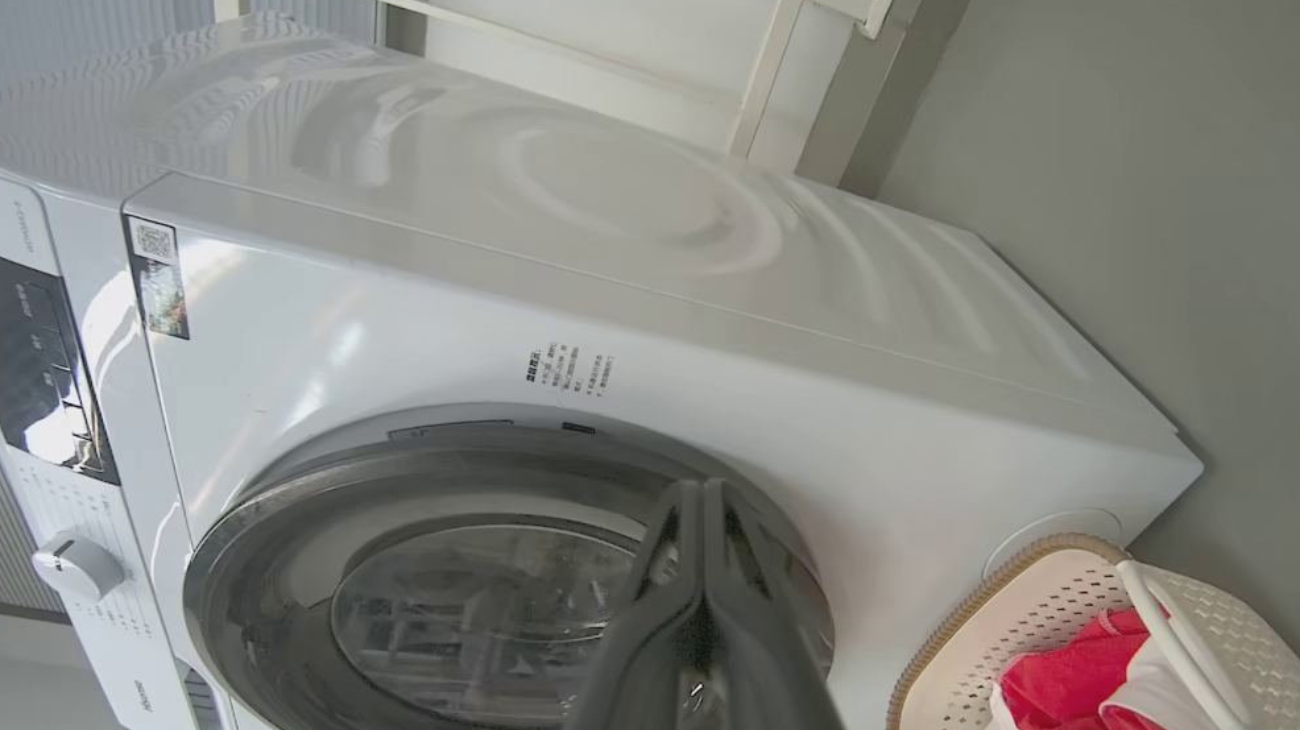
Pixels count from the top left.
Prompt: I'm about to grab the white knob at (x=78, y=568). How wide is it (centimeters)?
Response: roughly 5.9 centimeters

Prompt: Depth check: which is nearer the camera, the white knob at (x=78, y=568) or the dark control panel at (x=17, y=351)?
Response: Going with the dark control panel.

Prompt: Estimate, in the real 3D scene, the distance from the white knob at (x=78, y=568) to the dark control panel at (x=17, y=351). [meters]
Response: Roughly 0.181 meters.

